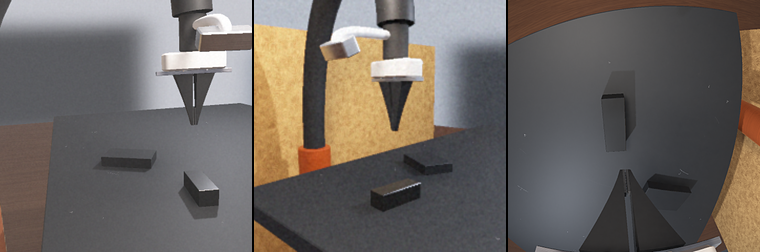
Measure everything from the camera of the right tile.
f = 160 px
### Robot, is the block located at (614, 122) under 20 cm from your finger tips?
yes

